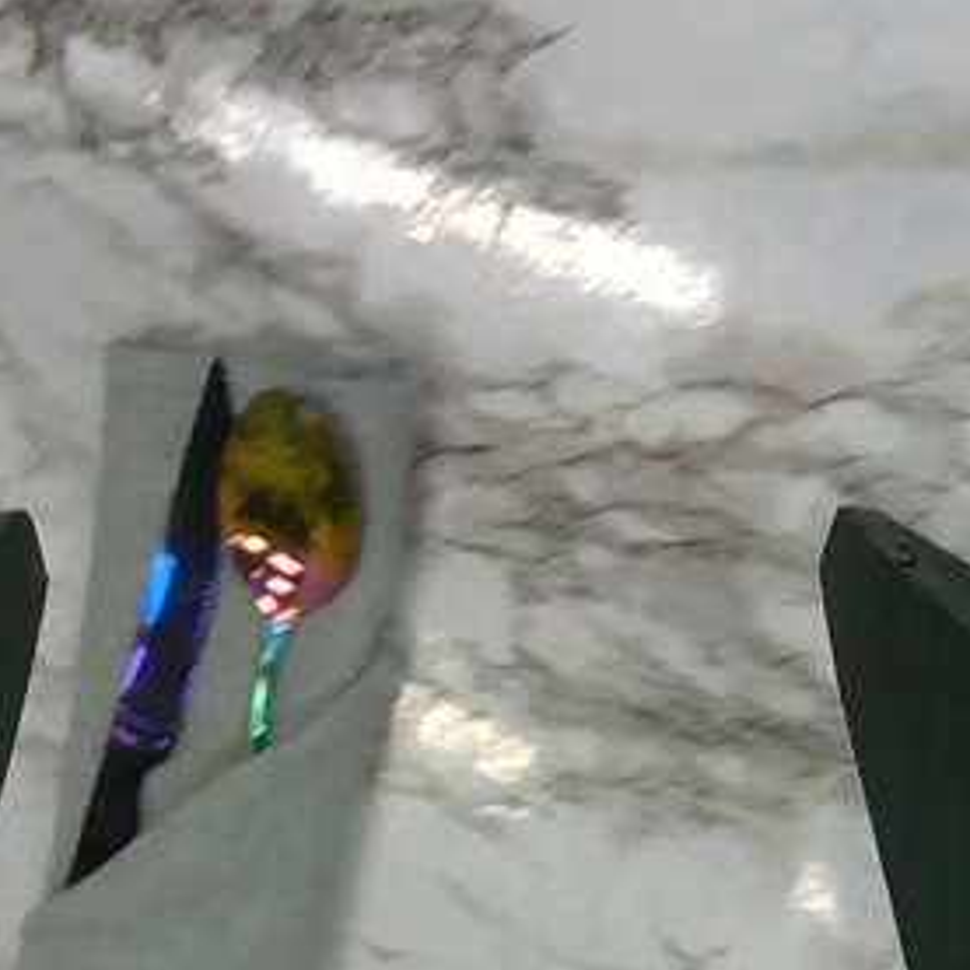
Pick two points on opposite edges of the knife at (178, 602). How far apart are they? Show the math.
Physical size: about 13.5 cm
Edge pixels: (108, 859), (232, 407)
Size in pixels = sqrt((232 - 108)^2 + (859 - 407)^2) = 469 px
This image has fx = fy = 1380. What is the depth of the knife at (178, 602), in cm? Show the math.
Depth = focal length * physical size / size in pixels = 1380 * 13.5 / 469 = 39.7 cm
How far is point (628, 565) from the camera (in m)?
0.377
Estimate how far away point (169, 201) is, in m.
0.414
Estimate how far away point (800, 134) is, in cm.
36.9
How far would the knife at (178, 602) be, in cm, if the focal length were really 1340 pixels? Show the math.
Depth = focal length * physical size / size in pixels = 1340 * 13.5 / 469 = 38.6 cm
